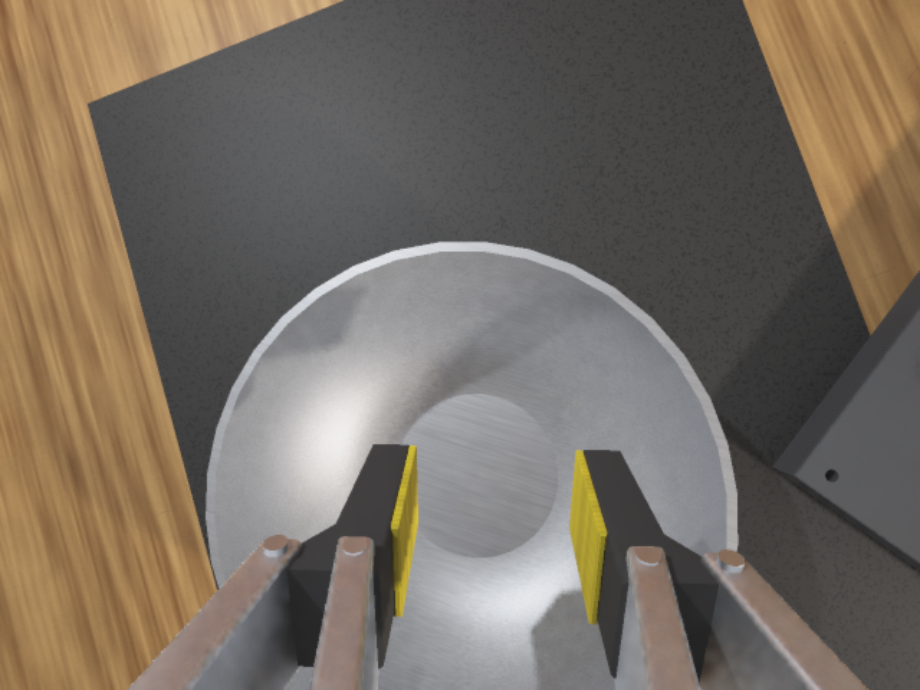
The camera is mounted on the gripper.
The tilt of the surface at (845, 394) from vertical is 1 degree.
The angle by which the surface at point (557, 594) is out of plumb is 53 degrees.
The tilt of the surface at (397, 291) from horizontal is 69 degrees.
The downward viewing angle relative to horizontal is 82 degrees.
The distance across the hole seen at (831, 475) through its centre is 4 mm.
